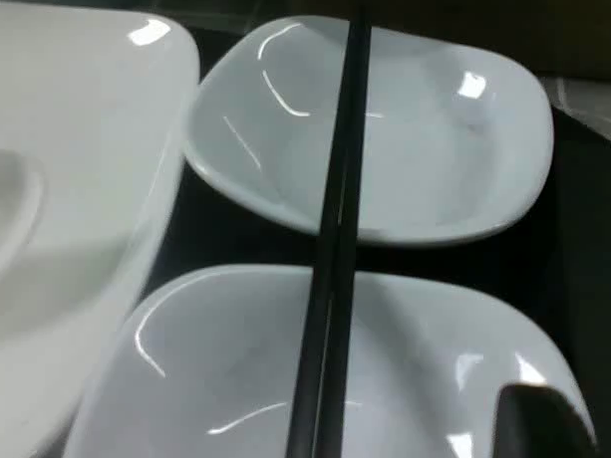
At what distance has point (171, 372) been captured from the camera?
0.810 ft

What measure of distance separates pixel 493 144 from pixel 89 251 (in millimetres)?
150

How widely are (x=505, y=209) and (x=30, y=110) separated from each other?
186 mm

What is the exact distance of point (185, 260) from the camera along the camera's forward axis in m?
0.304

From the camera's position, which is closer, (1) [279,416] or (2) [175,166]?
(1) [279,416]

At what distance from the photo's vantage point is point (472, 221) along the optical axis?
11.08 inches

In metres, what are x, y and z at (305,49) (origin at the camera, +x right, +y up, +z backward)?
(0.000, 0.072, -0.361)

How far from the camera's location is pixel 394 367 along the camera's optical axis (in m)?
0.257

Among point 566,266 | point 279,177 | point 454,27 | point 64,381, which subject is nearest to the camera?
point 64,381

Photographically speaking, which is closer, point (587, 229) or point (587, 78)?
point (587, 229)

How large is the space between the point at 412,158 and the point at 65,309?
144mm

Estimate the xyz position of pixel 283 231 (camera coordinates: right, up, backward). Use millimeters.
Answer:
(-8, -1, -315)

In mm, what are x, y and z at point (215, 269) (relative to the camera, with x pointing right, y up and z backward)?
(-26, -12, -261)

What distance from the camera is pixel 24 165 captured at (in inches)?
12.70

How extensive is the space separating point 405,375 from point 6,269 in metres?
0.126

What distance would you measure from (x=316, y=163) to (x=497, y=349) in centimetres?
12.3

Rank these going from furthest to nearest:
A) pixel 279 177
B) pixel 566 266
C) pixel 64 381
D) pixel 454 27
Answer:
pixel 454 27 → pixel 279 177 → pixel 566 266 → pixel 64 381

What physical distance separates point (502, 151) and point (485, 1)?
0.087 m

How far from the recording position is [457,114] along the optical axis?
0.352 m

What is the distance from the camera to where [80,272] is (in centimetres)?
28.5

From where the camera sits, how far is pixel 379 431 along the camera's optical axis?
9.99 inches

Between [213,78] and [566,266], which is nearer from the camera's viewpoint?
[566,266]

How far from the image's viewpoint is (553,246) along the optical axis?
29.0 cm
